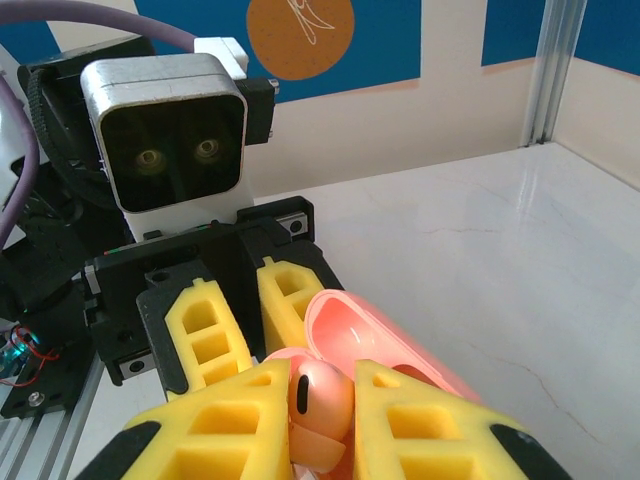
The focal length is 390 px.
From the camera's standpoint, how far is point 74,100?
17.6cm

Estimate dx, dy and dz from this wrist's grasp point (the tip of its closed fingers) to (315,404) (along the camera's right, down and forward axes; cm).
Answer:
(-0.2, 0.0, -1.4)

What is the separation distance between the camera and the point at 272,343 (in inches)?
5.68

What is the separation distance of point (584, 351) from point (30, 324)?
0.540 metres

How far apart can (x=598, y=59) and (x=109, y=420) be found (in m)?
0.803

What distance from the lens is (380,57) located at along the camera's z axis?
631mm

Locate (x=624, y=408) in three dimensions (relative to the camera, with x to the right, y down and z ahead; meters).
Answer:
(0.246, 0.136, 0.310)

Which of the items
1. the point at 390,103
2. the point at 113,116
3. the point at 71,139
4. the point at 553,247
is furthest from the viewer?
the point at 390,103

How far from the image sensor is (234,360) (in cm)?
11.6

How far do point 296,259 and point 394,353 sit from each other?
2.35 inches

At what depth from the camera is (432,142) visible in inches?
28.98

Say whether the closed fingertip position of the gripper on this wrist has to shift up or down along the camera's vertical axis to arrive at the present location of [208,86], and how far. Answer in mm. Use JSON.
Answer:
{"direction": "up", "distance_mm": 77}

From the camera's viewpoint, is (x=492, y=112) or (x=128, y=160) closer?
(x=128, y=160)

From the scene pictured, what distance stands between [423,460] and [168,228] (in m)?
0.133

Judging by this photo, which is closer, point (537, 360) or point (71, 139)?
point (71, 139)

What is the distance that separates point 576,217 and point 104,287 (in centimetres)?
56.1

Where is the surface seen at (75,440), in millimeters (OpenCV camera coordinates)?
(-219, 184, 353)

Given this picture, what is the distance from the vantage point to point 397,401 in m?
0.070

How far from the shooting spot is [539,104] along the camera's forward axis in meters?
0.708

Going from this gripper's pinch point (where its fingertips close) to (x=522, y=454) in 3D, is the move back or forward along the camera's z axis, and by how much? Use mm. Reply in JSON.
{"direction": "back", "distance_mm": 39}

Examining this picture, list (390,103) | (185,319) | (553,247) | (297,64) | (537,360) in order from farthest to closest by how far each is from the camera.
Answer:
(390,103) > (297,64) > (553,247) > (537,360) > (185,319)

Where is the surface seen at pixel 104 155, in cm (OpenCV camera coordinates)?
(-5.9, -2.3, 10.8)

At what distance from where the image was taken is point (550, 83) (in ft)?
2.239

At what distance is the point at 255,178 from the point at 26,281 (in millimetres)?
416

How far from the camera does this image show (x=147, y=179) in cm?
12.2

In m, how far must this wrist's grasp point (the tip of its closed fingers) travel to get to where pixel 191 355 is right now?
0.044

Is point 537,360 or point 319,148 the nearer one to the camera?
point 537,360
